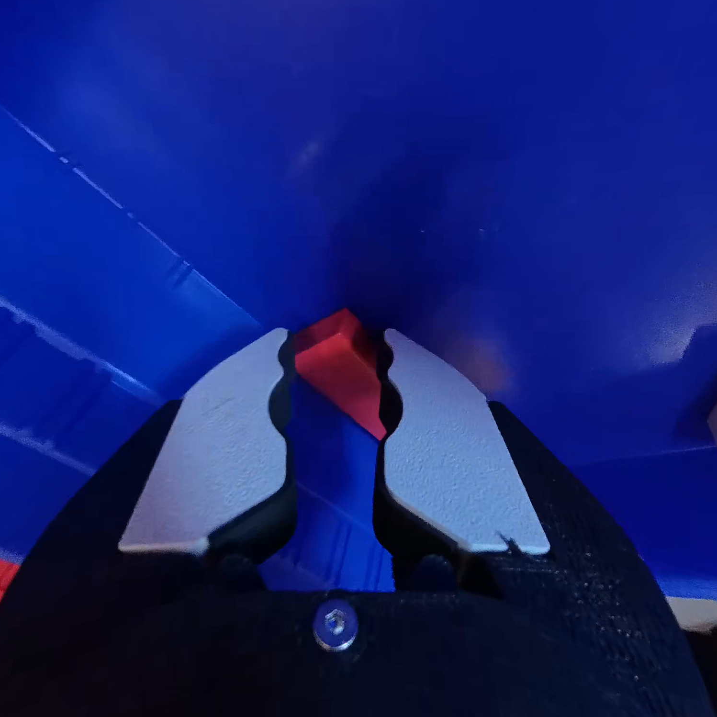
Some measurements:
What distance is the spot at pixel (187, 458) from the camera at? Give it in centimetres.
Approximately 7.6 centimetres.
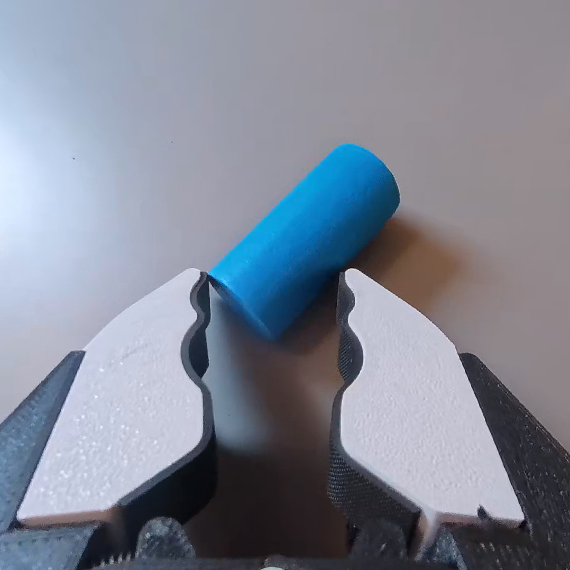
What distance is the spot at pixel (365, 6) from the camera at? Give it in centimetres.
Approximately 19.4 centimetres.
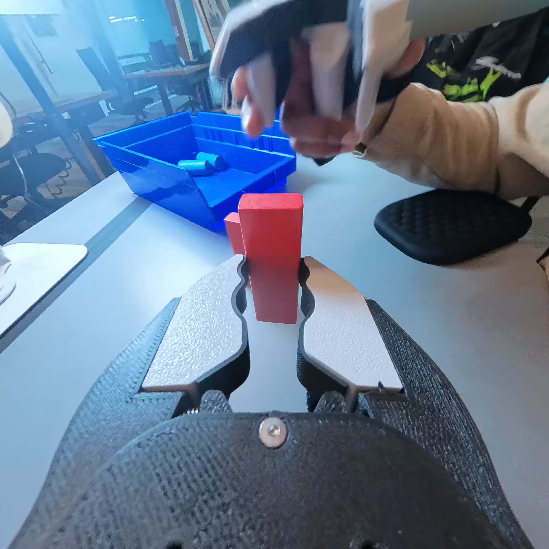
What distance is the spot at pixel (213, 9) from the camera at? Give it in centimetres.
Approximately 80.3 centimetres.
